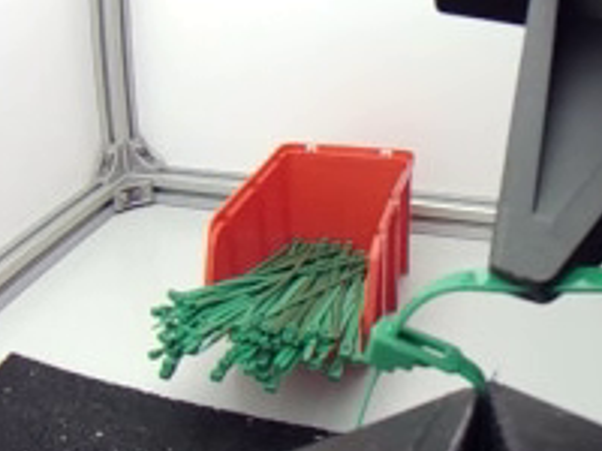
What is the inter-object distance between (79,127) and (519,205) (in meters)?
0.828

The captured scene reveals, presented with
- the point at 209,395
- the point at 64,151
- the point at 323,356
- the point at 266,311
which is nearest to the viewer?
the point at 323,356

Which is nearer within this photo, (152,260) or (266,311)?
(266,311)

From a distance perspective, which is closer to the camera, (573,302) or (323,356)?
(323,356)

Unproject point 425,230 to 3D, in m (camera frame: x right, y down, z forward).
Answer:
(0.146, 0.005, 0.791)

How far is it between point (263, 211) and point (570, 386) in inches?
12.85

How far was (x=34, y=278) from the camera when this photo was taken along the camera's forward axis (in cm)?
74.1

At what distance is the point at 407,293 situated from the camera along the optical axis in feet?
2.209

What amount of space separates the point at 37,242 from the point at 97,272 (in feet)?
0.273

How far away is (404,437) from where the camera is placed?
0.077 metres

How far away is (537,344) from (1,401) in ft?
1.563

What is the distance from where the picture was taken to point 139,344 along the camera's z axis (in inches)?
24.54

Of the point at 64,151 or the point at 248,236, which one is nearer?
the point at 248,236

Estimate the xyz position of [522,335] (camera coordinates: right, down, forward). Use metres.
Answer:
(0.199, 0.102, 0.593)

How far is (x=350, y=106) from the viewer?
0.799 meters

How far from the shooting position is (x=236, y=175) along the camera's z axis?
34.56 inches

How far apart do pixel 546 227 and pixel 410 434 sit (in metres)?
0.041

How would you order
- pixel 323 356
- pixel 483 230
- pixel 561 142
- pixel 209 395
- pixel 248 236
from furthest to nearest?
pixel 483 230 → pixel 248 236 → pixel 209 395 → pixel 323 356 → pixel 561 142

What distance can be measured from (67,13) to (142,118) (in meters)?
0.184

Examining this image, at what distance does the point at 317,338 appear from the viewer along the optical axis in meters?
0.456

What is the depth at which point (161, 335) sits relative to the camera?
46.3 centimetres

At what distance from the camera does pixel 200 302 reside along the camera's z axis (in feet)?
1.679

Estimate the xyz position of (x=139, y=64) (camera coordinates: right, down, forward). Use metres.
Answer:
(-0.221, -0.208, 0.876)
